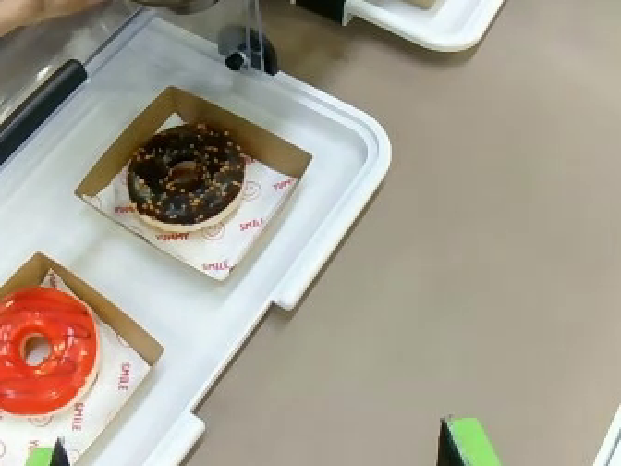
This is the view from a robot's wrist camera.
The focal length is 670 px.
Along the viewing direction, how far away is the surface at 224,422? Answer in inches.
The z-distance from the camera to the surface at 224,422 is 18 in.
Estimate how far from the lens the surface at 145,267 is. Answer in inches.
The camera sees the surface at 145,267 at a depth of 20 in.
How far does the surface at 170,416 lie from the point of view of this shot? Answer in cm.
The surface at 170,416 sits 44 cm from the camera.
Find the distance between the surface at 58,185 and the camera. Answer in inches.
The surface at 58,185 sits 21 in from the camera.
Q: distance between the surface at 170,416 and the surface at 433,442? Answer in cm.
The vector from the surface at 170,416 to the surface at 433,442 has a length of 19 cm.
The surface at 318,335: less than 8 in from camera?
No
